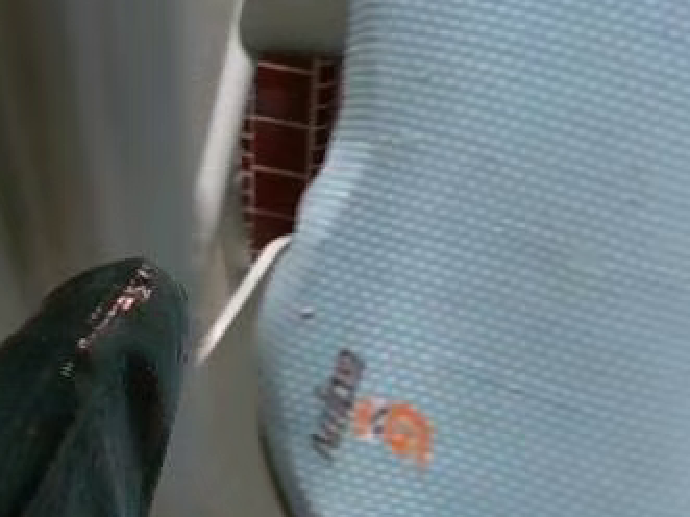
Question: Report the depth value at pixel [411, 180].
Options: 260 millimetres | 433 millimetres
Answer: 433 millimetres

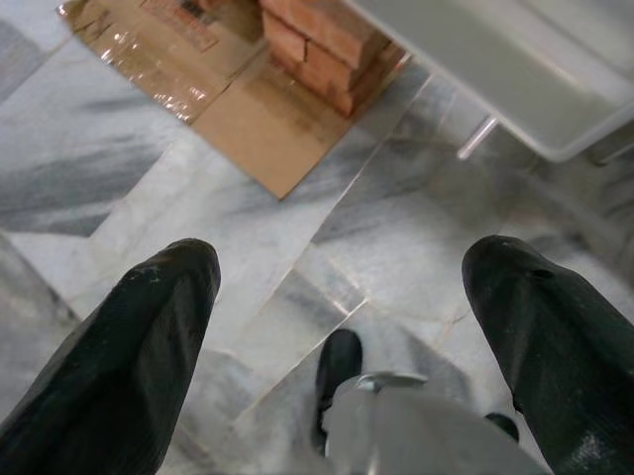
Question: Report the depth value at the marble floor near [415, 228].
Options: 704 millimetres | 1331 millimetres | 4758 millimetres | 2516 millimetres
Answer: 704 millimetres

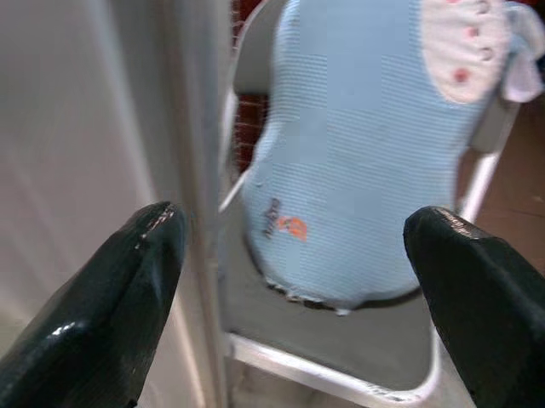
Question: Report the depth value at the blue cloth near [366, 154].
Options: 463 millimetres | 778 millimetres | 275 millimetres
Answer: 463 millimetres

